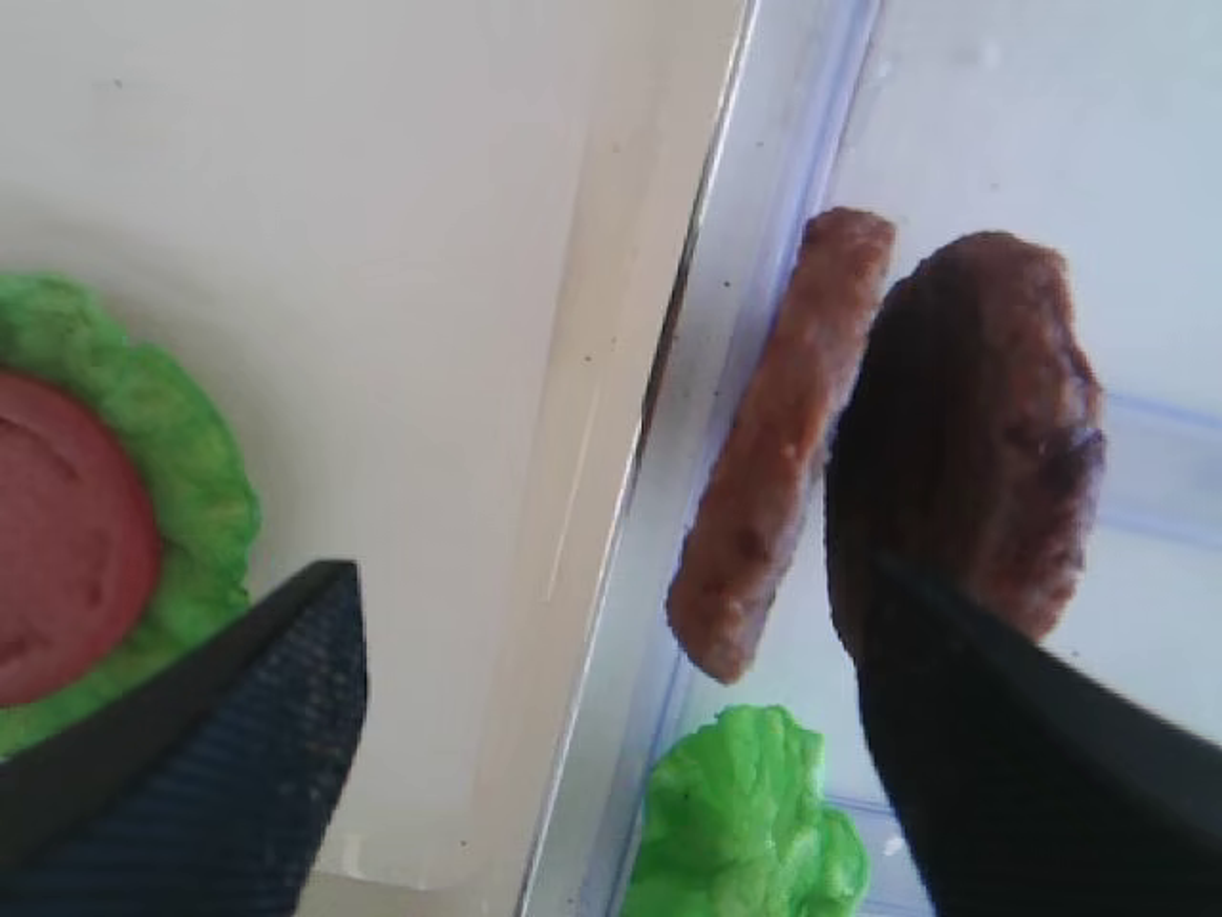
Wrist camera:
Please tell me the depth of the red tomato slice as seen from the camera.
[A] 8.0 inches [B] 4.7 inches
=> [A] 8.0 inches
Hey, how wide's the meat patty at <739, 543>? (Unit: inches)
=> 0.5 inches.
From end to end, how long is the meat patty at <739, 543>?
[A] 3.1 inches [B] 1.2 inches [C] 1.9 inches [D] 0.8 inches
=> [A] 3.1 inches
